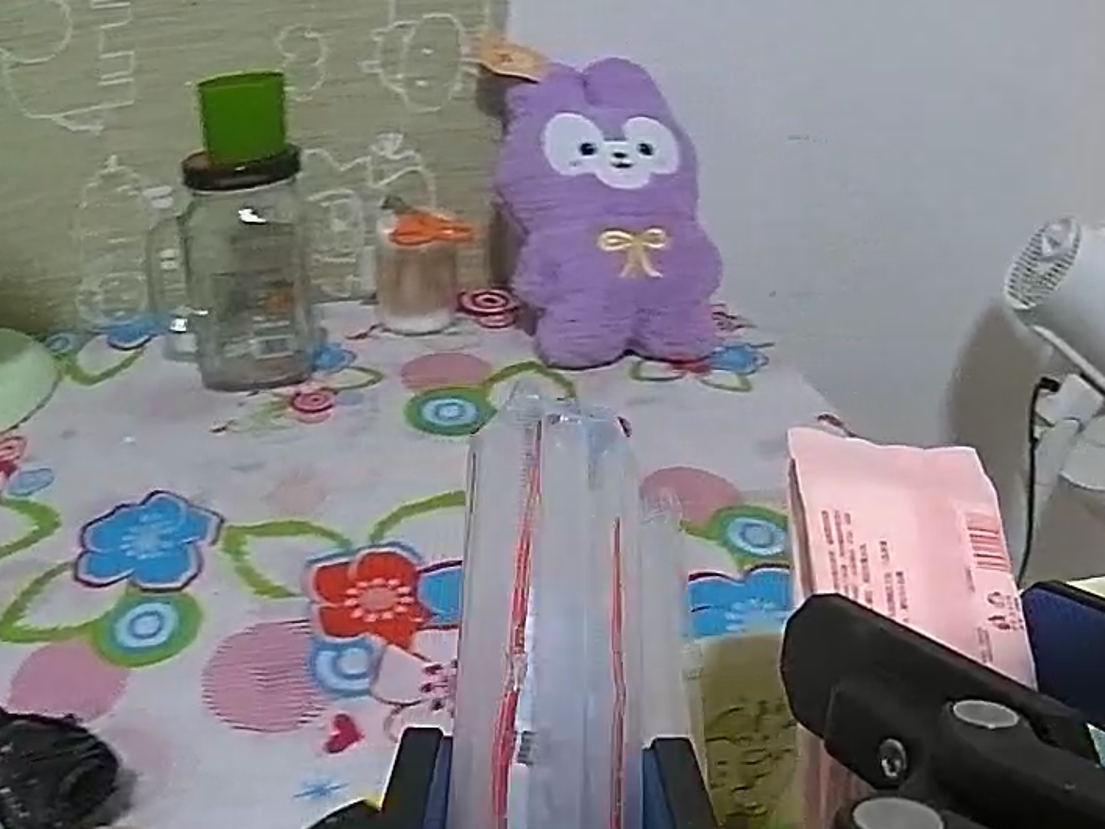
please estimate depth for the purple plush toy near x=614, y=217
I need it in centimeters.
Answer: around 57.4 cm
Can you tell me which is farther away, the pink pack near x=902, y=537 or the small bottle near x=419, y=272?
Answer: the small bottle
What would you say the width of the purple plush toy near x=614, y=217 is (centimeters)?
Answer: around 12.5 cm
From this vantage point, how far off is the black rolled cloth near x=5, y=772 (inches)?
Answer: around 10.6 in
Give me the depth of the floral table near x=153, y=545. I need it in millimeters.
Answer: around 431 mm
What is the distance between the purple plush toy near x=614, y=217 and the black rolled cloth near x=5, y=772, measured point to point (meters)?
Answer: around 0.460 m
